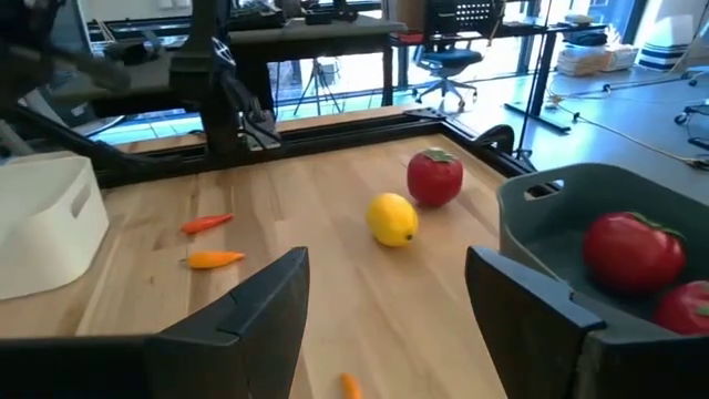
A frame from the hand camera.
(1) To move the view from the orange pepper at x=207, y=259 over to the lemon, should the frame pan right or left?
Solution: right
(2) If this image were displayed normally, would the orange pepper at x=207, y=259 show up on the right or left half?
Solution: left
